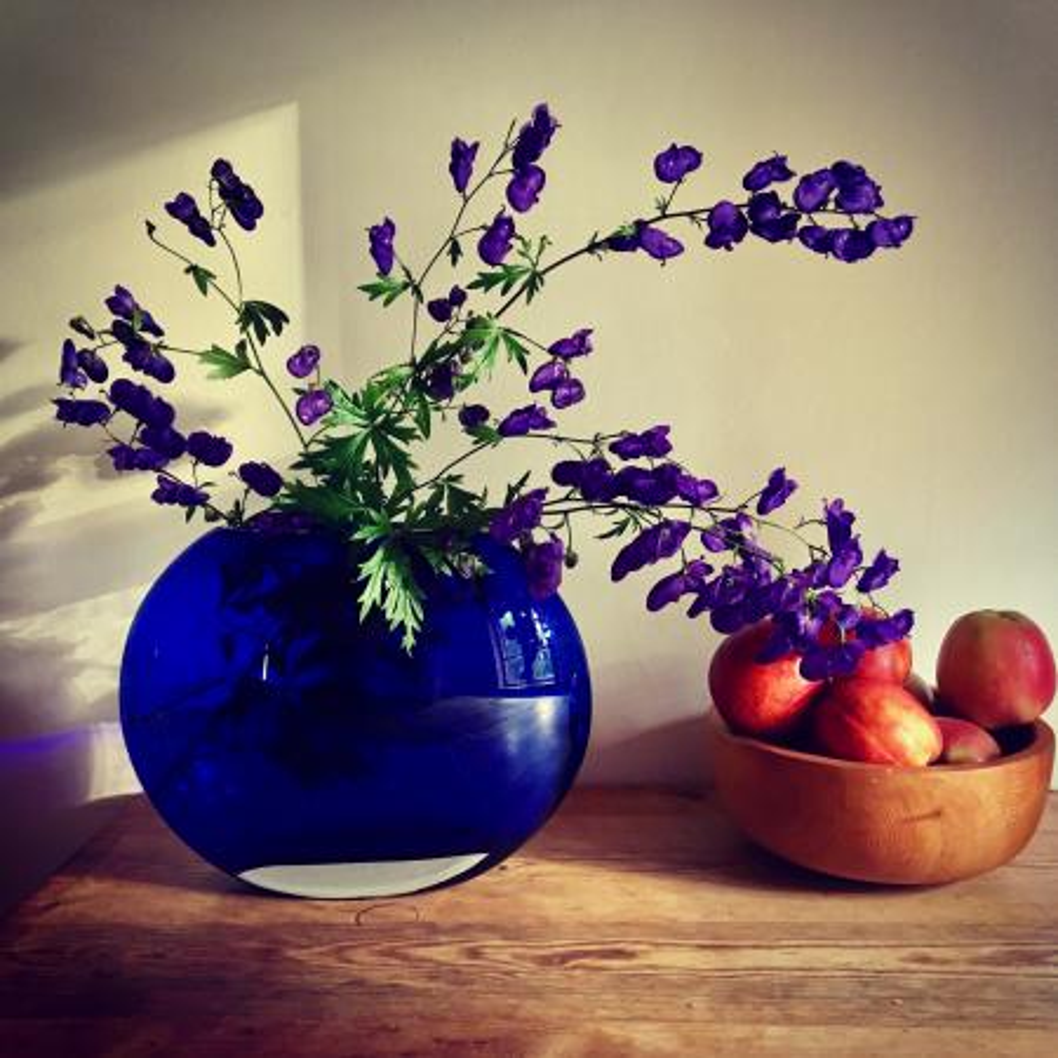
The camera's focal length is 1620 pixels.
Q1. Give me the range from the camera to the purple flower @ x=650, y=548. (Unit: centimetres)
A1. It's about 80.5 centimetres away.

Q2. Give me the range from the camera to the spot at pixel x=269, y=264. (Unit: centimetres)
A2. It's about 104.1 centimetres away.

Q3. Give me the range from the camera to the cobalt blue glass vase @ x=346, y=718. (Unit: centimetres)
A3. It's about 79.6 centimetres away.

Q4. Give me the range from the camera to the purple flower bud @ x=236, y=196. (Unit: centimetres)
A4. It's about 83.9 centimetres away.

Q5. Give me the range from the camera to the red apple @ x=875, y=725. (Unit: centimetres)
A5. It's about 87.2 centimetres away.

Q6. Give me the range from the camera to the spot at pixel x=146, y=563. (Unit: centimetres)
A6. It's about 106.0 centimetres away.

